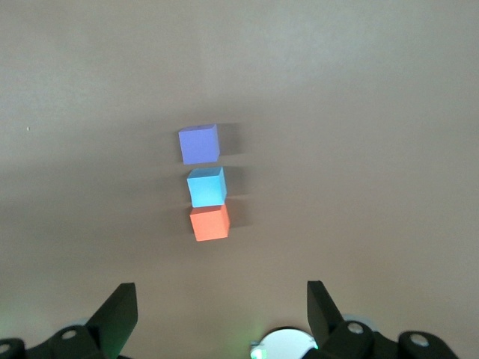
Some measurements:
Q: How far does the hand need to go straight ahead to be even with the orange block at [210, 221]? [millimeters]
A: roughly 395 millimeters
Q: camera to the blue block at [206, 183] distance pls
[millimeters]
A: roughly 548 millimeters
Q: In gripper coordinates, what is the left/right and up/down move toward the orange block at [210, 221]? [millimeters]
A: 45 millimeters left; 65 millimeters down
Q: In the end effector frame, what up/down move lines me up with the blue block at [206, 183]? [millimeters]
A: 9 millimeters up
